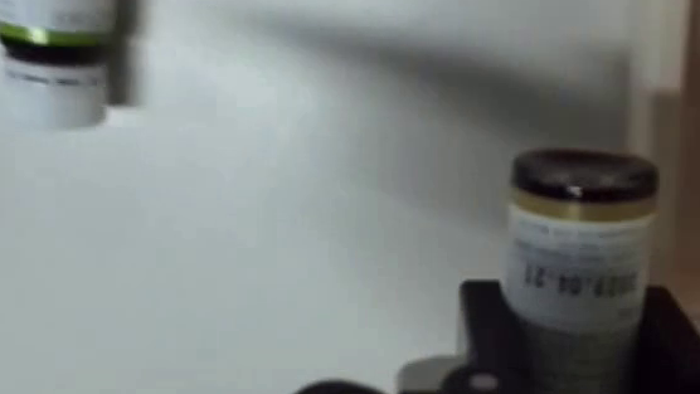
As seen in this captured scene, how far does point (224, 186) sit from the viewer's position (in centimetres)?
22.6

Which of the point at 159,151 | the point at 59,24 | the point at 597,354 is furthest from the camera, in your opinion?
the point at 159,151

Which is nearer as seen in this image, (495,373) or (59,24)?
(495,373)

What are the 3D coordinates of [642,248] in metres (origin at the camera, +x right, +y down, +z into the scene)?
(0.048, 0.008, 0.147)

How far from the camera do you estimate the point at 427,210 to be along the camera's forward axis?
22.4cm

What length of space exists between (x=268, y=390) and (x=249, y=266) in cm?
3.6

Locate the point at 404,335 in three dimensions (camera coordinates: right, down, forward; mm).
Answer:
(14, 36, 235)

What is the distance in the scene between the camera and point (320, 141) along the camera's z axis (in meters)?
0.22

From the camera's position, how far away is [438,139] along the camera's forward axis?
0.715 ft

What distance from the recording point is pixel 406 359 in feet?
0.78

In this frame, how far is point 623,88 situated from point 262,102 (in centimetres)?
8.4

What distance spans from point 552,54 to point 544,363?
0.09 meters

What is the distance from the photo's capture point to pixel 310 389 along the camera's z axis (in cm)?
12.4

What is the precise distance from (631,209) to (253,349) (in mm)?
124

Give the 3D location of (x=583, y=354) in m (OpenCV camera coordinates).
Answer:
(0.038, 0.026, 0.148)

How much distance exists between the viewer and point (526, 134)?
216mm

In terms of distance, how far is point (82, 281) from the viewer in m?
0.24

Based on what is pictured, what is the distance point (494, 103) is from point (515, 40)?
0.01m

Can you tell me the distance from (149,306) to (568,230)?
5.07 inches

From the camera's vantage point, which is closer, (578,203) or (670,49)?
(578,203)

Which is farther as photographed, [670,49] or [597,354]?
[670,49]

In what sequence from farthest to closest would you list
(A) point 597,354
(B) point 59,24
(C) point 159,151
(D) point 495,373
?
(C) point 159,151
(B) point 59,24
(A) point 597,354
(D) point 495,373

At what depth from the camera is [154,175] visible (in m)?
0.23
